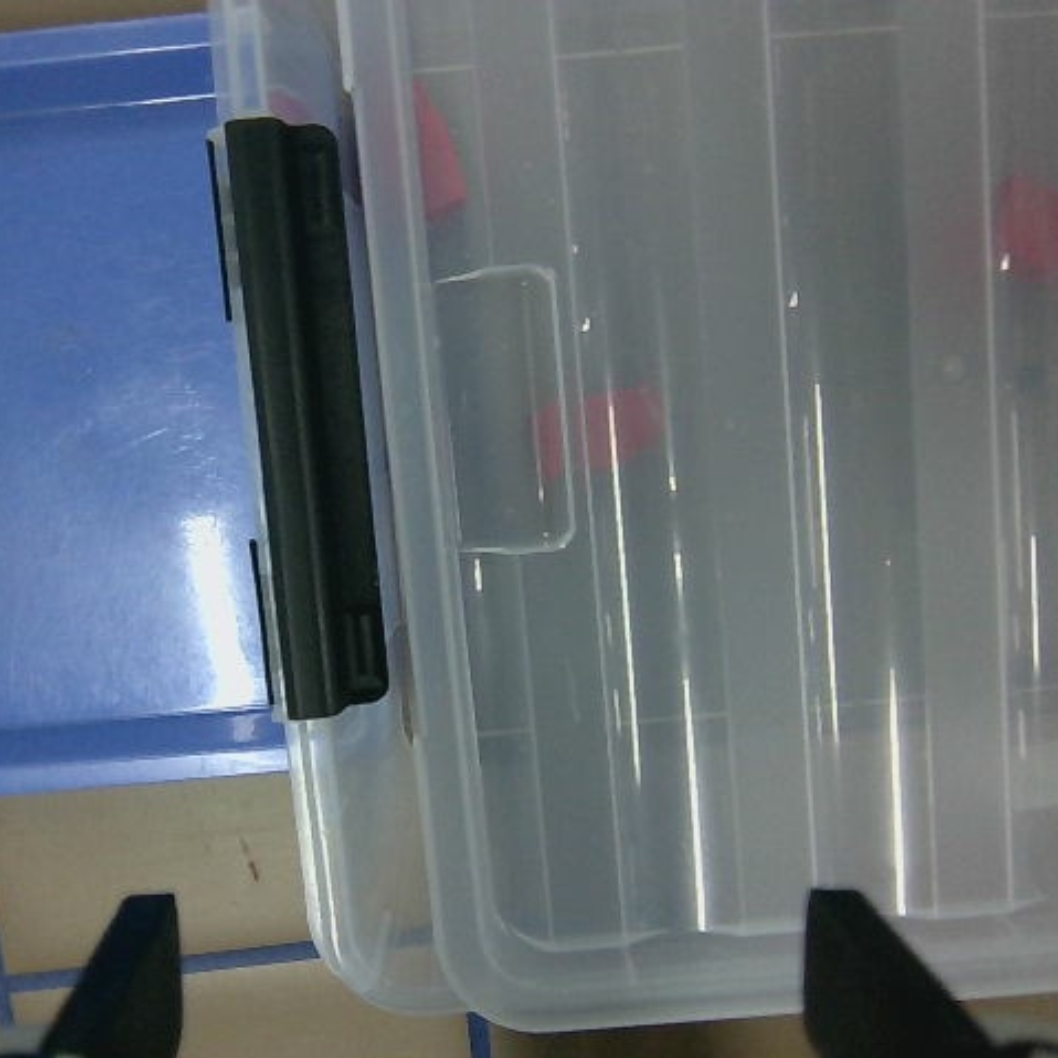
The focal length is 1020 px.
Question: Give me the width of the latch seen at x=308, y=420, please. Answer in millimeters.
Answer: 33 mm

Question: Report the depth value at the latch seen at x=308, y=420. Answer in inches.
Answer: 12.0 in

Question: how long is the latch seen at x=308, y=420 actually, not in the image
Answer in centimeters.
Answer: 17.9 cm

